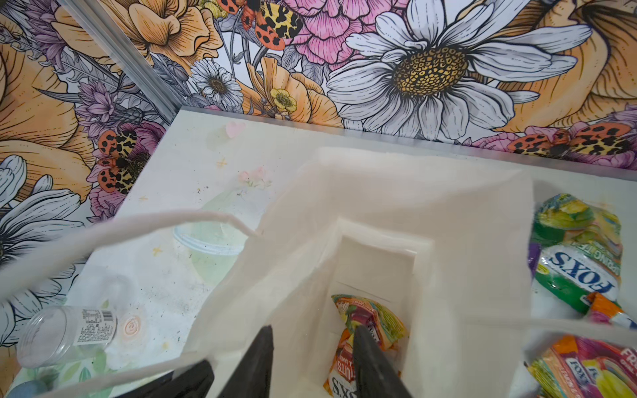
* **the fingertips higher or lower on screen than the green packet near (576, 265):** Lower.
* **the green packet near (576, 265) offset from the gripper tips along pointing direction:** 16.6 cm.
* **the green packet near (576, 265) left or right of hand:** Right.
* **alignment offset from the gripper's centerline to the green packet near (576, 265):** 35.0 cm right and 10.4 cm down.
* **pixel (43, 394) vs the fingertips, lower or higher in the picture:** Lower.
